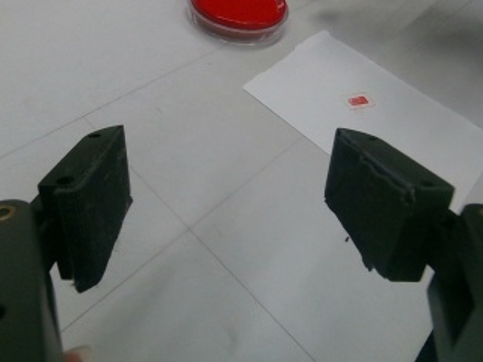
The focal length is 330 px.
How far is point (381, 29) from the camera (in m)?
0.28
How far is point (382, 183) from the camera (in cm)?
8.0
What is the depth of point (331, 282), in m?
0.15
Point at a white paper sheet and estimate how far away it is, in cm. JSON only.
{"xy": [325, 76], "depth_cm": 23.6}
